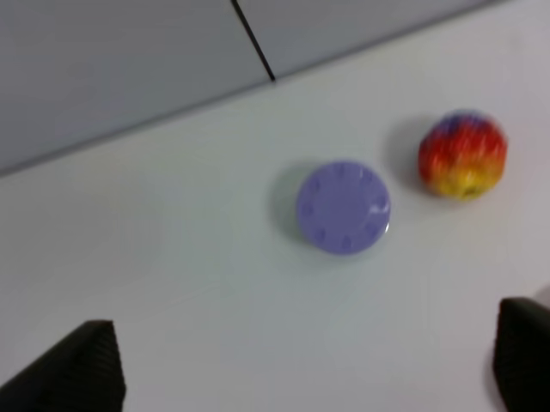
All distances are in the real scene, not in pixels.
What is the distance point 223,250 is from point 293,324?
0.278 ft

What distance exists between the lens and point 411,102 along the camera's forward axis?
1.420 feet

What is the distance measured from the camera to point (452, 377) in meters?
0.401

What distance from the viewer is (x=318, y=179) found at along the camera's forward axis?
40.5 centimetres

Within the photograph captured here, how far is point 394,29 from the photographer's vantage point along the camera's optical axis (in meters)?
0.436

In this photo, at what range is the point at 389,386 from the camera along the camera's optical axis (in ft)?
1.330

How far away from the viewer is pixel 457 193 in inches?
15.38

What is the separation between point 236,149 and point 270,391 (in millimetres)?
202

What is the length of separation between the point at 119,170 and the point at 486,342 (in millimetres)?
336

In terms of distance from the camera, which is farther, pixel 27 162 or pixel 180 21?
pixel 27 162

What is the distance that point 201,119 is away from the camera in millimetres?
459

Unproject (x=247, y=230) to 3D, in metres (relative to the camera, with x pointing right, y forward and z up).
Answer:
(-0.028, 0.440, -0.018)

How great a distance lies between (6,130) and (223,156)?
17.6 cm

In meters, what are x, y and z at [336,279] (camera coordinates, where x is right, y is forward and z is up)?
(0.046, 0.423, -0.057)

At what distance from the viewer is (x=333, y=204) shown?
0.399 meters

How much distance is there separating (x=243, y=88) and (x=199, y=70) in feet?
0.161

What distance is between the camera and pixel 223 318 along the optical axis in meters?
0.434

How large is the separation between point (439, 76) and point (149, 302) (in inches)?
12.13

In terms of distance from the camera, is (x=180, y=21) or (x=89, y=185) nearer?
(x=180, y=21)

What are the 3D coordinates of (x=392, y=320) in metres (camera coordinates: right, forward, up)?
(0.089, 0.412, -0.088)
